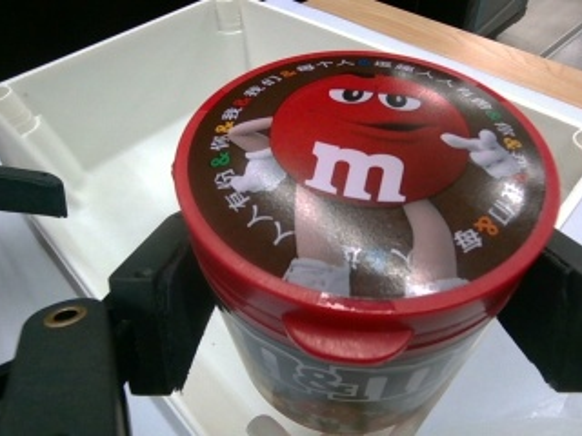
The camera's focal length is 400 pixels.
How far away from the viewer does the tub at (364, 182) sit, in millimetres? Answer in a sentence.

The tub at (364, 182) lies at roughly 67 millimetres from the camera.

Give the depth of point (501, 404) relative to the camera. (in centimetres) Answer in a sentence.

The estimated depth of point (501, 404) from the camera is 17.5 centimetres.

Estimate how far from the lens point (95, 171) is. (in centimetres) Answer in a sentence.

The camera sees point (95, 171) at a depth of 31.3 centimetres.

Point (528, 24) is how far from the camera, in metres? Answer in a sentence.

In this image, the depth of point (528, 24) is roughly 1.766 metres.

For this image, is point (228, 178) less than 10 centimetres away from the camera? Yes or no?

Yes.

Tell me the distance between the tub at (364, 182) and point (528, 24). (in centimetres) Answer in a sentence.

Going straight from the tub at (364, 182) to point (528, 24) covers 222.6 centimetres.

